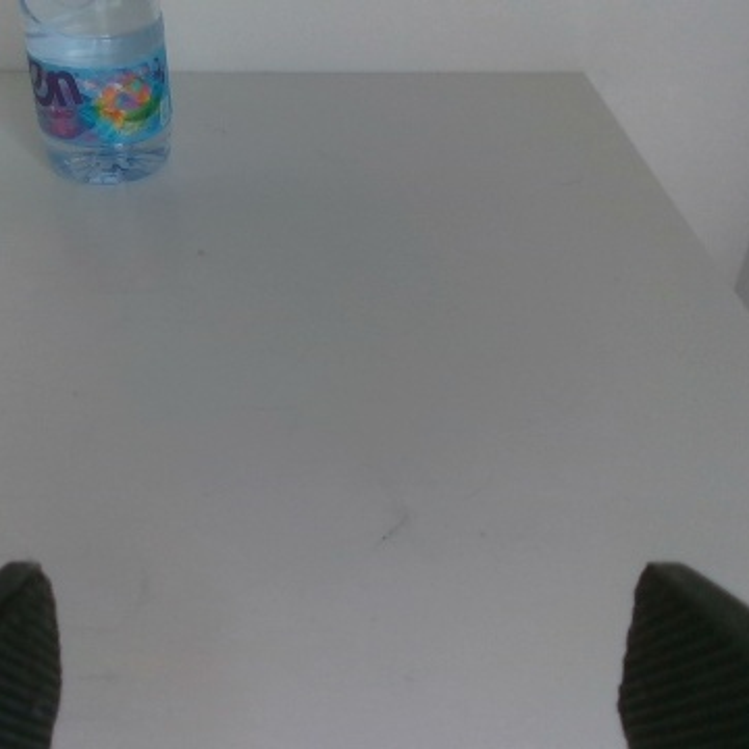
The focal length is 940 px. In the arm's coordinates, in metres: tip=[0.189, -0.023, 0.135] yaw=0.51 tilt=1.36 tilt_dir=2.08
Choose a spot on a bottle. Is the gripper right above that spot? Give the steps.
Bottle: pixel (96, 50)
Where the gripper would land: below the picture
Offset right in the picture: about -0.098 m
Offset up in the picture: about 0.365 m
Picture right, in the arm's axes = (cos(yaw), sin(yaw)) = (cos(0.51), sin(0.51)) = (0.873, 0.488)
Picture up, in the arm's axes = (-sin(yaw), cos(yaw)) = (-0.488, 0.873)
Move = offset right * picture right + offset up * picture up = -0.098 * (0.873, 0.488) + 0.365 * (-0.488, 0.873) = (-0.264, 0.271) m
Goal = tip + move = (0.189, -0.023) + (-0.264, 0.271) = (-0.075, 0.248) m
Distance to move = sqrt((-0.264)^2 + 0.271^2) = 0.378 m
Lined up (within 0.02 m)? 0.378 >= 0.02, so no
